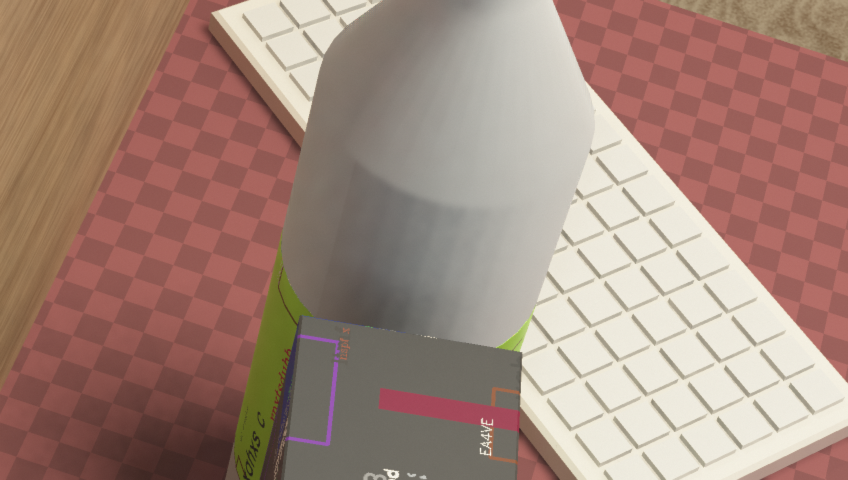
Is pixel (24, 361) less than 20 inches from the camera? True or false? -> false
Q: distance between pixel (590, 354) and pixel (250, 334)? I need it in inches. -> 5.3 inches
How far is pixel (49, 137) to pixel (231, 101)? I need it in inches. -> 7.8 inches
Pixel (487, 92) is how far from the camera? I need it in inches. -> 31.3 inches
